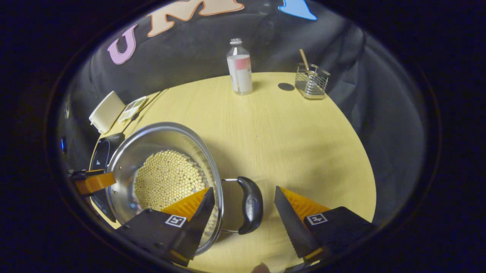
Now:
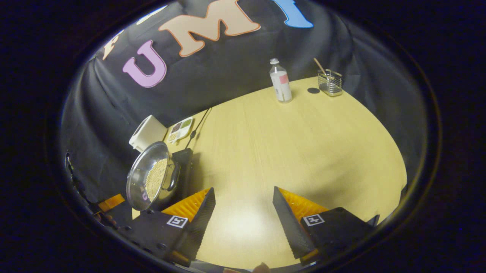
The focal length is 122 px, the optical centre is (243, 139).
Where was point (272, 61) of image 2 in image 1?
[232, 41]
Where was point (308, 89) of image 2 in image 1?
[279, 84]
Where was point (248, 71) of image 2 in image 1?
[214, 52]
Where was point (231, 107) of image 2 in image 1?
[183, 91]
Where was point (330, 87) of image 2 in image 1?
[308, 85]
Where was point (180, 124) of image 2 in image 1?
[134, 102]
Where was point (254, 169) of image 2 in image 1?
[166, 174]
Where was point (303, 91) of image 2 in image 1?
[272, 85]
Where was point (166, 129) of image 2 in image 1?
[124, 106]
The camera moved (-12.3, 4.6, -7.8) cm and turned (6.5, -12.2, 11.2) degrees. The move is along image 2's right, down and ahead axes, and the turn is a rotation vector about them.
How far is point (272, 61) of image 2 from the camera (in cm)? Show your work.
In image 1: (232, 41)
Lens distortion: too large to triangulate
Estimated depth ~ 32.1 cm
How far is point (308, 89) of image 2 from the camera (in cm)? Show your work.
In image 1: (279, 84)
Lens distortion: too large to triangulate
Estimated depth ~ 44.0 cm
